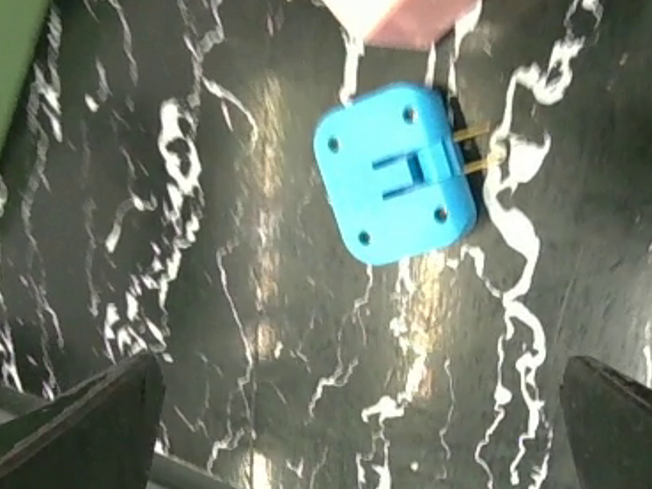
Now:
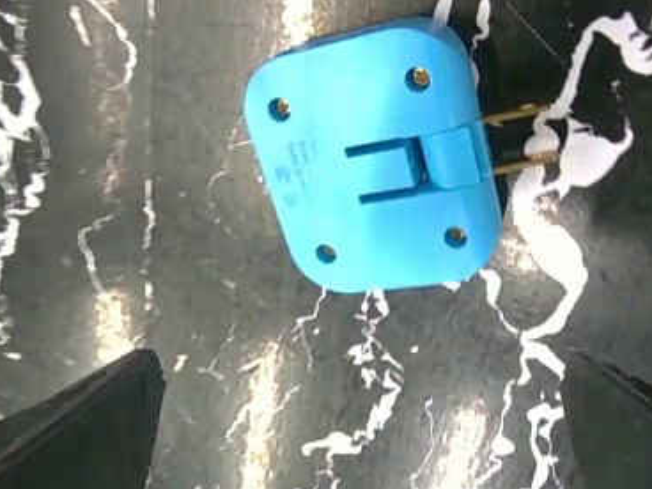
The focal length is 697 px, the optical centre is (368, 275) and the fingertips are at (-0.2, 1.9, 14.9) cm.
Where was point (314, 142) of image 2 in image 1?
[353, 163]
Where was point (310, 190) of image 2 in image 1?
[353, 195]
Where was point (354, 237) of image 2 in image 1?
[380, 222]
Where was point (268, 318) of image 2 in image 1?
[336, 305]
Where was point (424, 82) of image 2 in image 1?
[412, 116]
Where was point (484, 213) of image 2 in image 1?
[457, 198]
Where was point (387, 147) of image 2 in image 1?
[396, 161]
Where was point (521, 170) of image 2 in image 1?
[484, 173]
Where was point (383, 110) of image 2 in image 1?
[391, 137]
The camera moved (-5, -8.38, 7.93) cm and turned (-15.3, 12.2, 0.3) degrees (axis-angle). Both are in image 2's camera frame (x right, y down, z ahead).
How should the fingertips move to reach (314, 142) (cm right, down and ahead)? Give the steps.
Same point in image 1: (353, 163)
Lens distortion: small
With the camera's turn undone = (353, 163) rotated by (15.3, -12.2, -0.3) degrees = (191, -48)
Disparity in y = -48 - 142 = -190 px
Pixels from centre = -48 - 275 = -323 px
Depth = (focal length * move down - pixels from centre * move ahead) / disparity = (697 * (-8.38) - (-323) * 7.93) / (-190) = (-5840.86 - (-2561.39)) / (-190) = -3279.47 / (-190) = 17.3 cm
Right of the camera = (x - centre x) * depth / focal length = (314 - 368) * 17.3 / 697 = -1.3 cm
Down from the camera = (y - centre y) * depth / focal length = (142 - 275) * 17.3 / 697 = -3.3 cm
From the fingertips = (right, down, depth) - fingertips = (-1.3, -3.3, 17.3) - (-0.2, 1.9, 14.9) = (-1.1, -5.2, 2.4) cm
Between the fingers? no
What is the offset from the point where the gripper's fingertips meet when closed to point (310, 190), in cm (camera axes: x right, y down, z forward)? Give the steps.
Same point in image 1: (353, 195)
Lens distortion: small
With the camera's turn undone = (353, 195) rotated by (15.3, -12.2, -0.3) degrees = (193, -10)
Disparity in y = -10 - 190 = -200 px
Pixels from centre = -10 - 275 = -285 px
Depth = (focal length * move down - pixels from centre * move ahead) / disparity = (697 * (-8.38) - (-285) * 7.93) / (-200) = (-5840.86 - (-2260.05)) / (-200) = -3580.81 / (-200) = 17.9 cm
Right of the camera = (x - centre x) * depth / focal length = (310 - 368) * 17.9 / 697 = -1.5 cm
Down from the camera = (y - centre y) * depth / focal length = (190 - 275) * 17.9 / 697 = -2.2 cm
From the fingertips = (right, down, depth) - fingertips = (-1.5, -2.2, 17.9) - (-0.2, 1.9, 14.9) = (-1.3, -4.1, 3.0) cm
Between the fingers? no
